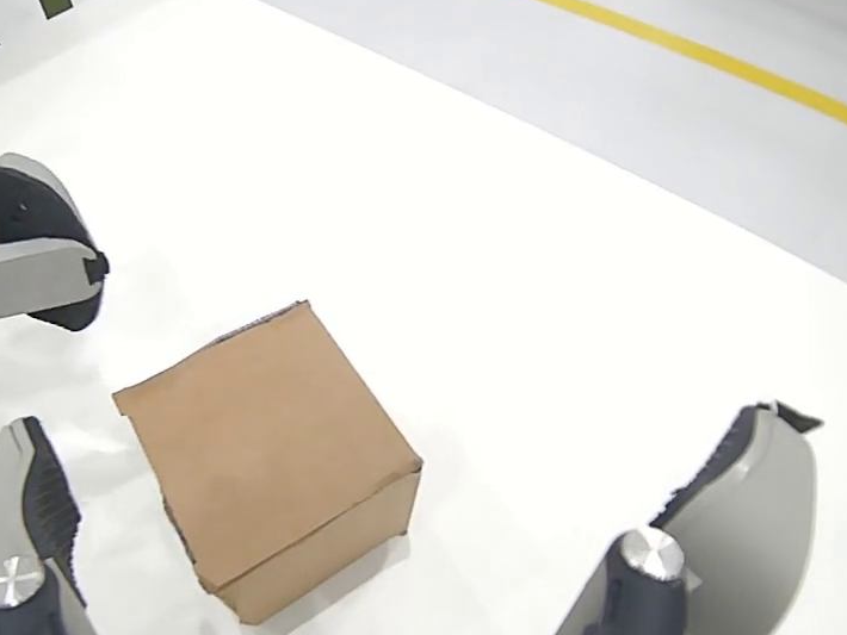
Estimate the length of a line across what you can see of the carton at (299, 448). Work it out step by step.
True size ≈ 7.9 cm
Opposite edges: (169, 518), (381, 406)
Size in pixels = sqrt((381 - 169)^2 + (518 - 406)^2) = 240 px
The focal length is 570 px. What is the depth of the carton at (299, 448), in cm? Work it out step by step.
Distance = focal length * true size / size in pixels = 570 * 7.9 / 240 = 18.8 cm
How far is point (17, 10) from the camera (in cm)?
178.5
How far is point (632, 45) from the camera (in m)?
1.58
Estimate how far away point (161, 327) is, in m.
0.32
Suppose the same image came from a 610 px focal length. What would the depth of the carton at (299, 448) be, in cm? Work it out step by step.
Distance = focal length * true size / size in pixels = 610 * 7.9 / 240 = 20.1 cm
